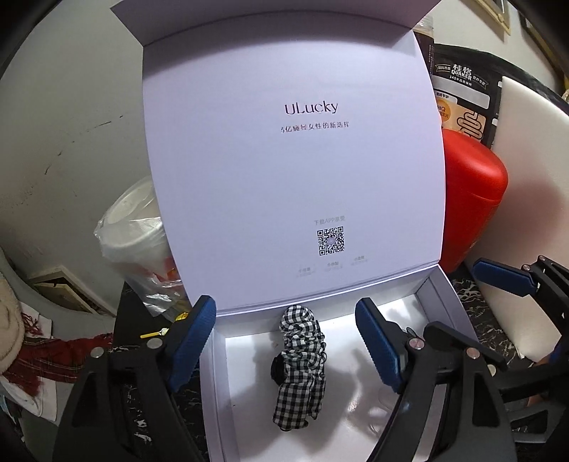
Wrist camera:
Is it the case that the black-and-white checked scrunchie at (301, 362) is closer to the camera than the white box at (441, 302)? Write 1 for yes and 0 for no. 1
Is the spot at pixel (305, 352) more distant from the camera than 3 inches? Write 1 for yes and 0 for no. 1
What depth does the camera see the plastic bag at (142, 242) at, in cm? Roughly 13.2 centimeters.
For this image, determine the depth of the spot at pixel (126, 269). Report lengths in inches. The spot at pixel (126, 269) sits about 5.8 inches away.
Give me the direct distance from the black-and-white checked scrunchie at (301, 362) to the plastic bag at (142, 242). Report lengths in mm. ~141 millimeters
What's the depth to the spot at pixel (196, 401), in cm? I'd say 15.8 centimeters.
